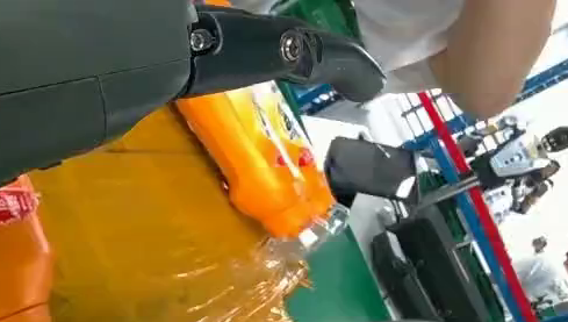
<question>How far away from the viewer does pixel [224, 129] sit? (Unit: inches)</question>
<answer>15.9 inches, roughly.</answer>
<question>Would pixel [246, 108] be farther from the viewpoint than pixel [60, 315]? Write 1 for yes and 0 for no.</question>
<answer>1</answer>
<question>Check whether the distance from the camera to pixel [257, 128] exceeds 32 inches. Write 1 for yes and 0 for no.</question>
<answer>0</answer>
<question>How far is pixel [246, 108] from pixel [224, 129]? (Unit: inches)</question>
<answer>Close to 1.0 inches.</answer>
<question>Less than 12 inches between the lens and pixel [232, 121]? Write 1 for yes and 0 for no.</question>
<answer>0</answer>
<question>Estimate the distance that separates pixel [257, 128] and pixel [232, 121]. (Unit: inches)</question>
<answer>About 0.8 inches apart.</answer>
